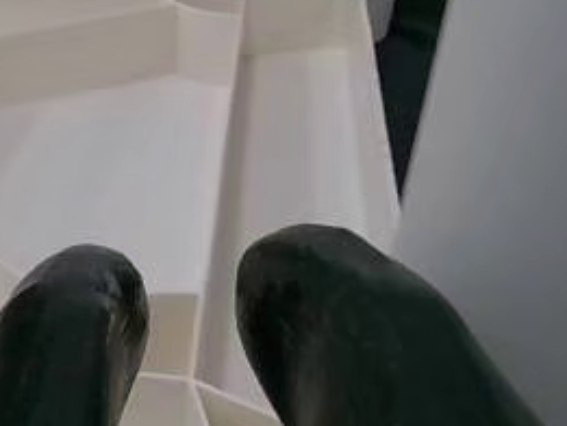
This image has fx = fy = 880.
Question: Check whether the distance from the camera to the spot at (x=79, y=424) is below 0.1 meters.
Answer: Yep.

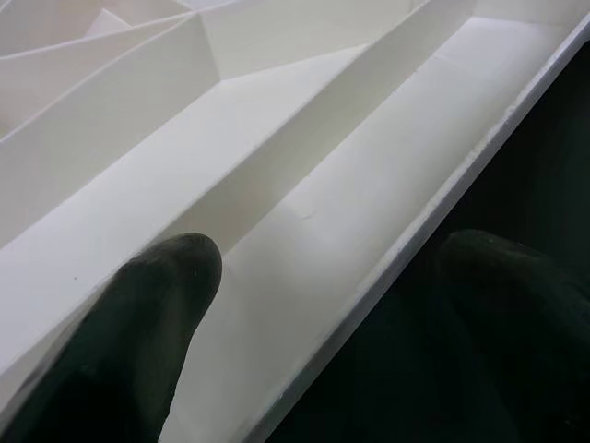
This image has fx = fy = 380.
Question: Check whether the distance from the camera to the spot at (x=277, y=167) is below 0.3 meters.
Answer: Yep.

